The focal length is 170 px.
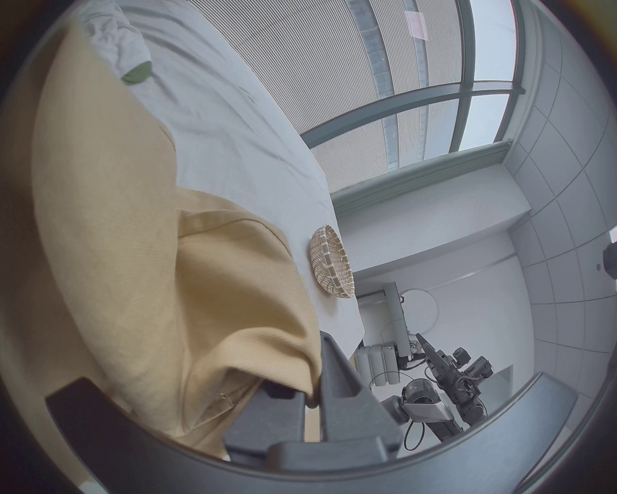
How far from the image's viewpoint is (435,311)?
1.934m

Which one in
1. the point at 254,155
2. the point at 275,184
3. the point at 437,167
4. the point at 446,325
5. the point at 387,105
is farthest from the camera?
the point at 446,325

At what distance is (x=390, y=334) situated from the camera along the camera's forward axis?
7.092 ft

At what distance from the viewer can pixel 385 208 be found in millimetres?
1893

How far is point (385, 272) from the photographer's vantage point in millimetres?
2319

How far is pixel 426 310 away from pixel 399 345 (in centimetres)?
68.5

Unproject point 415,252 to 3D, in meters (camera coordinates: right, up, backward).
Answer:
(1.213, -0.056, -1.666)

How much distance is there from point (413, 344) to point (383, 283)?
964 millimetres

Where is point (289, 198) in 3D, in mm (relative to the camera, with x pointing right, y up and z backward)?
(-62, 162, -540)

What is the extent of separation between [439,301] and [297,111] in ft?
9.277

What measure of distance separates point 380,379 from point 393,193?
2.404 metres

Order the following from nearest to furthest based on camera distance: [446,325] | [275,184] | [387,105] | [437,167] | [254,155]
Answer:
[254,155] → [275,184] → [387,105] → [437,167] → [446,325]

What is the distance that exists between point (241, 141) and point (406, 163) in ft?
5.949

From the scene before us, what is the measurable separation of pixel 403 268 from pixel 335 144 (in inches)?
75.26

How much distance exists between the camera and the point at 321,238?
50.7cm

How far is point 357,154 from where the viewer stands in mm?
1386

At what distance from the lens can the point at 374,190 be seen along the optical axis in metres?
1.724

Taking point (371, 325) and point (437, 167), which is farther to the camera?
point (371, 325)

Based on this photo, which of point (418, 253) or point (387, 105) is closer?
point (387, 105)

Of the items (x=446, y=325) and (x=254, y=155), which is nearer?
(x=254, y=155)

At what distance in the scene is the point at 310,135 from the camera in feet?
3.980

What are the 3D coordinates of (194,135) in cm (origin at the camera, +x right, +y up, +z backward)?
(-20.5, 20.4, -23.0)

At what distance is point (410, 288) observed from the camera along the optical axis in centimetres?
214.9
